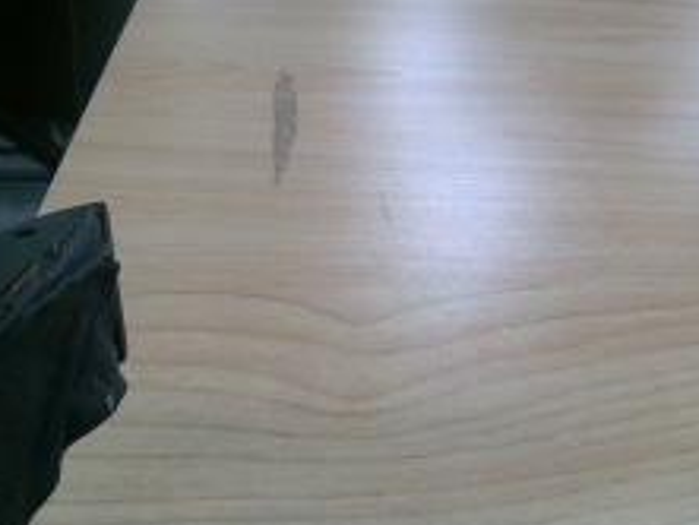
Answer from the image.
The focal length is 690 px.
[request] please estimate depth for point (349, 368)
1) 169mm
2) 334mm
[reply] 1
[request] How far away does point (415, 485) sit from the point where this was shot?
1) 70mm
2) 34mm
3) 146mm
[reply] 3
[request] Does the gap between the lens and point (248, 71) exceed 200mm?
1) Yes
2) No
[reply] 1
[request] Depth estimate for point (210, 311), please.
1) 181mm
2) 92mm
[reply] 1
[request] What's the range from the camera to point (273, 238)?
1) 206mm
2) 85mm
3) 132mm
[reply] 1
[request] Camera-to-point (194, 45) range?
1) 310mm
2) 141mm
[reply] 1
